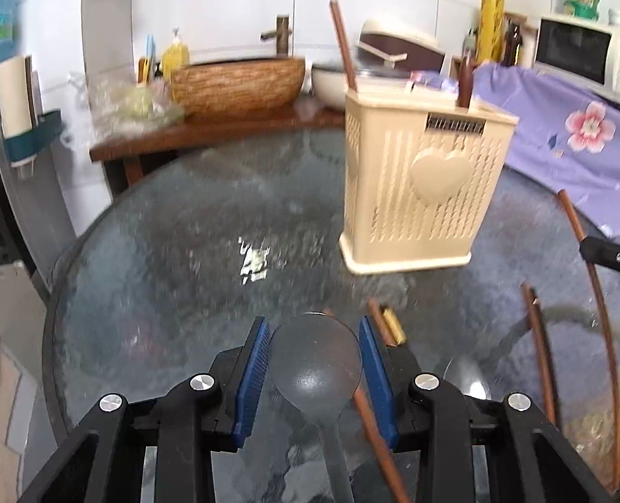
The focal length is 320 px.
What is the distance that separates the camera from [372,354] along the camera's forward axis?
93mm

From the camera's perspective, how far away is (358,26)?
3.133 ft

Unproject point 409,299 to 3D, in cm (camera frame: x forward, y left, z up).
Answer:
(26.4, -8.7, -4.3)

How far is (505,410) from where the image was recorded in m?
0.06

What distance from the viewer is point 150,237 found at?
1.093 feet

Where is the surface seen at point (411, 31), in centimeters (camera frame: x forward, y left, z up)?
(82.0, -33.6, 73.1)

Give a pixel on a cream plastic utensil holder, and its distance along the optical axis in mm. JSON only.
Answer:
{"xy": [422, 184], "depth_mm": 234}

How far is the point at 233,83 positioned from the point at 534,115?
868 mm

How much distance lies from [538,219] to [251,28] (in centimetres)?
105.8

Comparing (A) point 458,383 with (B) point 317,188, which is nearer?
(A) point 458,383

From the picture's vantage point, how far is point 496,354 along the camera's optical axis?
0.695 feet

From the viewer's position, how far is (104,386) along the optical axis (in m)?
0.18

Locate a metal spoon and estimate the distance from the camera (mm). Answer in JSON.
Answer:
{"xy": [468, 376], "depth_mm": 175}

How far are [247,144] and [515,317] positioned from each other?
539 millimetres

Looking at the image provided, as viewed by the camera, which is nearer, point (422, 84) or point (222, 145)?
point (222, 145)

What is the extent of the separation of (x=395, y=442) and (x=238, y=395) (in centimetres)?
4.3

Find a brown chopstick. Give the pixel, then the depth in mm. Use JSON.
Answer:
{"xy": [343, 44], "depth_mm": 221}

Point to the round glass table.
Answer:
(194, 246)

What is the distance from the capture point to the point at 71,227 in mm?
768

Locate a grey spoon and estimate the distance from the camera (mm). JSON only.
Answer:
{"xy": [317, 368], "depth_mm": 109}

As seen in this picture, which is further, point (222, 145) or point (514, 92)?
point (514, 92)

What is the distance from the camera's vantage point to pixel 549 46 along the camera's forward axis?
0.66 meters
